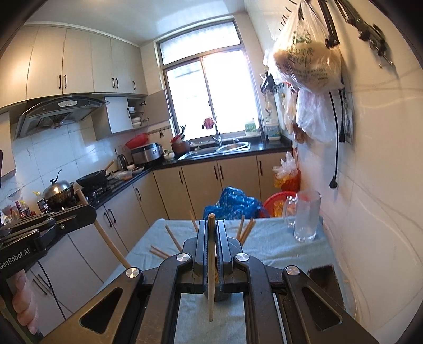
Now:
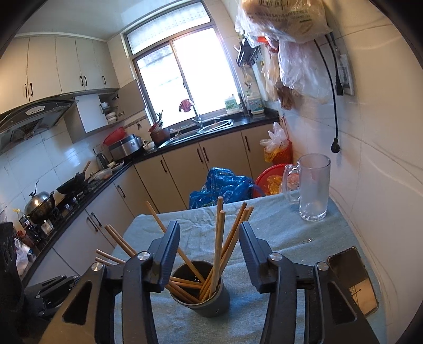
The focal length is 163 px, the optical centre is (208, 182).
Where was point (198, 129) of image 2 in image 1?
[217, 147]
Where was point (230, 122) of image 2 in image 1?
[248, 145]
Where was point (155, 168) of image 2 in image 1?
[173, 178]
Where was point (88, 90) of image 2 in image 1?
[118, 93]
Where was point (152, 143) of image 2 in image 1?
[172, 154]
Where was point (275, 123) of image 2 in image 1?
[288, 153]
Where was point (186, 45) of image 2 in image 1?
[215, 64]
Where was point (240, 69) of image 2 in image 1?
[263, 95]
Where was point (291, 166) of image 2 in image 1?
[290, 197]
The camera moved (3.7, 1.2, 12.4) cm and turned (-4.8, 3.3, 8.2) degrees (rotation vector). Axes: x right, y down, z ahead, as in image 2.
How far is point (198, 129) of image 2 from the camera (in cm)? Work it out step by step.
Same point in image 1: (217, 147)
Lens distortion: small
With the camera's turn undone = (217, 147) rotated by (4.8, -3.3, -8.2) degrees = (202, 132)
Disparity in x = 202 - 198 = 4 px, too small to triangulate
Depth ~ 167.7 cm
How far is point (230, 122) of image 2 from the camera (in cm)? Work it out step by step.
Same point in image 1: (248, 145)
Lens distortion: too large to triangulate
Depth ~ 146.3 cm
